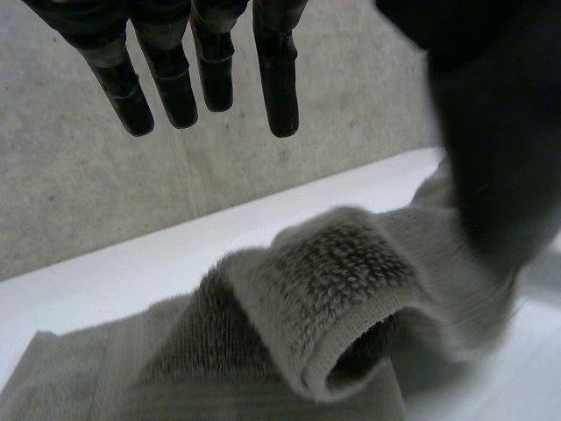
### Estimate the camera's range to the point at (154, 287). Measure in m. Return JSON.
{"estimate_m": 0.406}

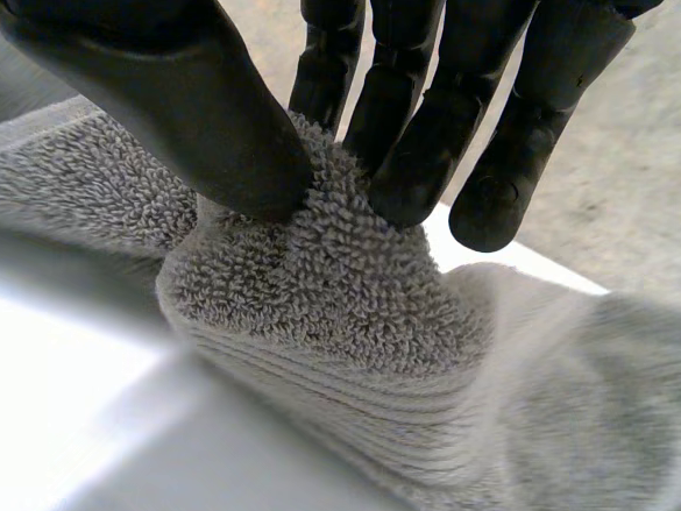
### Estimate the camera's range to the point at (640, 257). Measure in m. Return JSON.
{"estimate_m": 0.526}

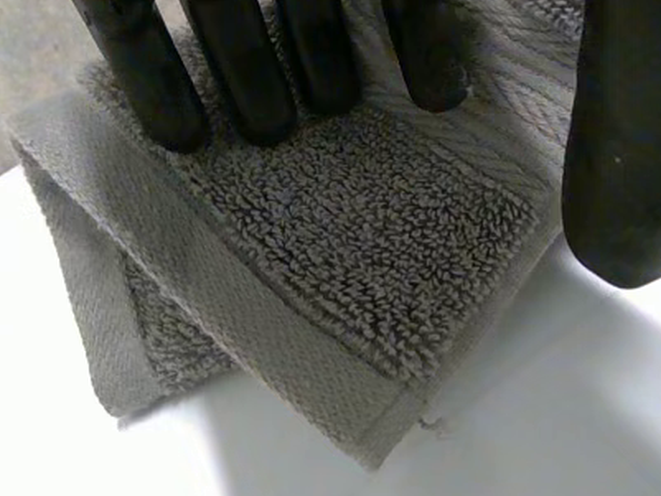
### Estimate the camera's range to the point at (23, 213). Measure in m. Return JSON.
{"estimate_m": 0.456}

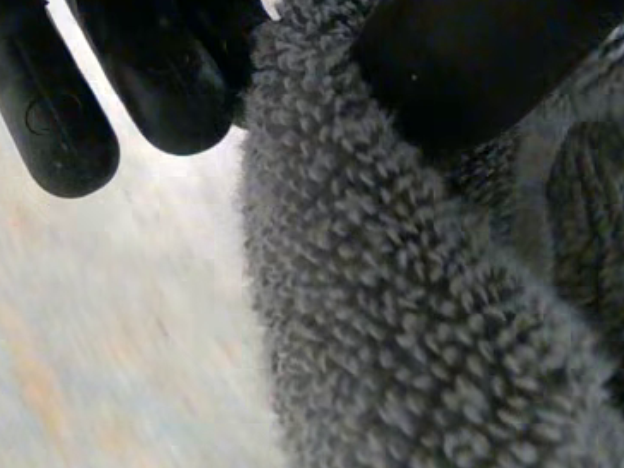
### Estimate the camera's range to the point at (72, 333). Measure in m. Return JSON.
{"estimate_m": 0.492}

